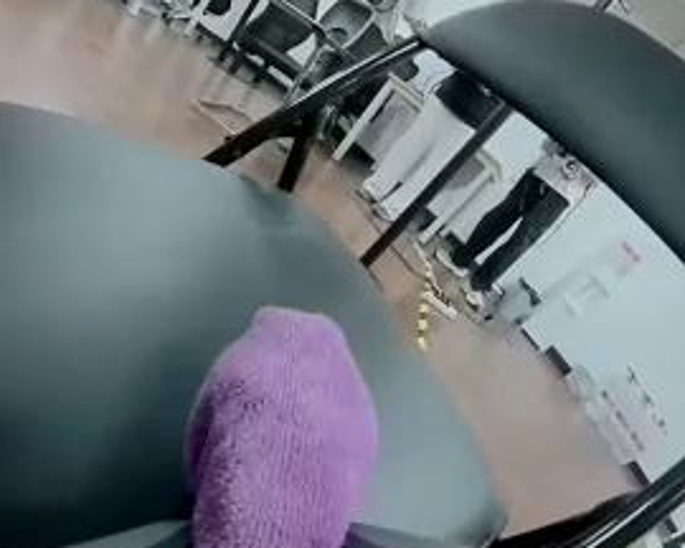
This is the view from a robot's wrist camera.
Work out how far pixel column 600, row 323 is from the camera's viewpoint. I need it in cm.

It's 309.2 centimetres away.

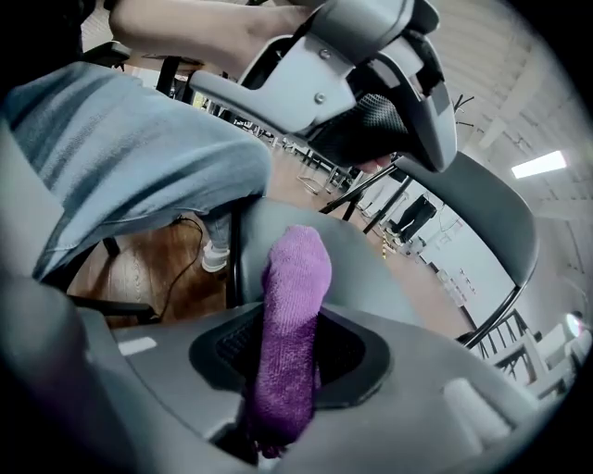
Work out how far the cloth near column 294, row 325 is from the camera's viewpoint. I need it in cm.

It's 7.2 centimetres away.

